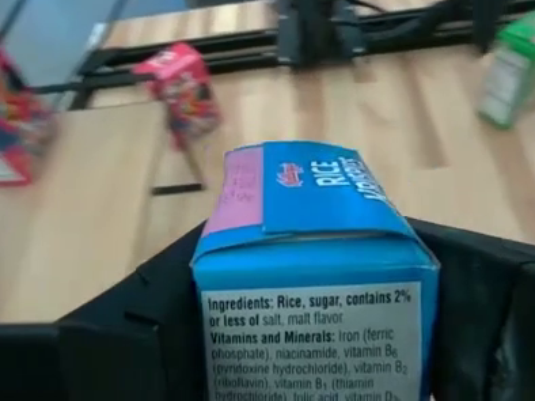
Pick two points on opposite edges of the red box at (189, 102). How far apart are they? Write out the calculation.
Actual size ~ 12.3 cm
Endpoints: (160, 51), (206, 132)
Size in the image = sqrt((206 - 160)**2 + (132 - 51)**2) = 93 px
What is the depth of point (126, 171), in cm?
37.9
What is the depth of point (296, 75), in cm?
65.5
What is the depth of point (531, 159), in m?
0.50
